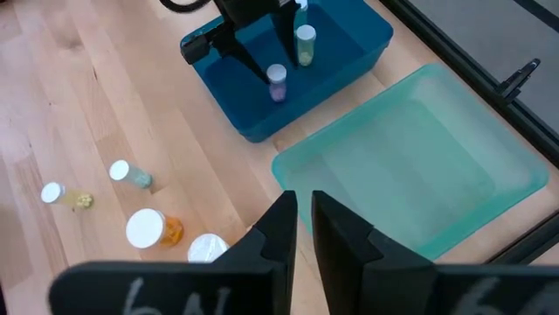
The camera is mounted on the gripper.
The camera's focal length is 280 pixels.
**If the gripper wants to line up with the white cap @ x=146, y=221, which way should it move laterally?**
left

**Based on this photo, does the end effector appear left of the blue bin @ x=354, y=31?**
Yep.

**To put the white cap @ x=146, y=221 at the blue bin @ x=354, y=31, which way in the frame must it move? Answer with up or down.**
up

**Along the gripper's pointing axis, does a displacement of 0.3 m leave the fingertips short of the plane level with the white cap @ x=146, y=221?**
Nope.

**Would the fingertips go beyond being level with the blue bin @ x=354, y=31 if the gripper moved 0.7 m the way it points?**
Yep.

